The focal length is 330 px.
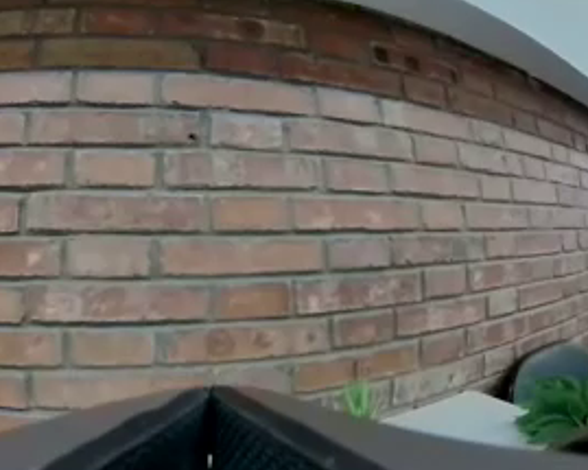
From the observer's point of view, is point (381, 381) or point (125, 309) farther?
point (381, 381)

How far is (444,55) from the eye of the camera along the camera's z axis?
64.0cm

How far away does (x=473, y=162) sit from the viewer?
0.642m

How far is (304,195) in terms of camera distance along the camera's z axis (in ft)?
1.578

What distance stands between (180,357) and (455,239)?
1.663 feet

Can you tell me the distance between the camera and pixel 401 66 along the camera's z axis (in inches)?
22.91

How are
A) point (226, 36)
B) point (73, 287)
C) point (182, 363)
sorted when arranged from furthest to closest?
point (226, 36) > point (182, 363) > point (73, 287)

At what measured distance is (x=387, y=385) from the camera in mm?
525

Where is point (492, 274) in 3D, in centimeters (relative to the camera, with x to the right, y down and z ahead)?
(39.9, 7.7, 64.7)

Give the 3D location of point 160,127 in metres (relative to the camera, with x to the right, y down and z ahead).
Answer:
(-0.171, -0.144, 0.397)

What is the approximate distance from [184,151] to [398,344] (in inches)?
17.51

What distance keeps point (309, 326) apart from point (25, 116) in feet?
1.604

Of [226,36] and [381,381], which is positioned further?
[381,381]

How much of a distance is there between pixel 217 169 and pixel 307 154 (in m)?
0.139

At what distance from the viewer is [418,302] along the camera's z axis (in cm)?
56.0

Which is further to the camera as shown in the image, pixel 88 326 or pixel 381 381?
pixel 381 381

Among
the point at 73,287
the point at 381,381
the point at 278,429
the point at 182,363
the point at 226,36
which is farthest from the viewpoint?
the point at 381,381

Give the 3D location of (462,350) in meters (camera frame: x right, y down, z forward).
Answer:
(0.320, 0.212, 0.602)

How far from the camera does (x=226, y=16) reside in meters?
0.446

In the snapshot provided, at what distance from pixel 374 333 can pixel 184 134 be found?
0.408m

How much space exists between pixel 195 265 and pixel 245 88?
26.5 centimetres

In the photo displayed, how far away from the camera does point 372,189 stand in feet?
1.737

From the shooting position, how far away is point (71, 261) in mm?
340
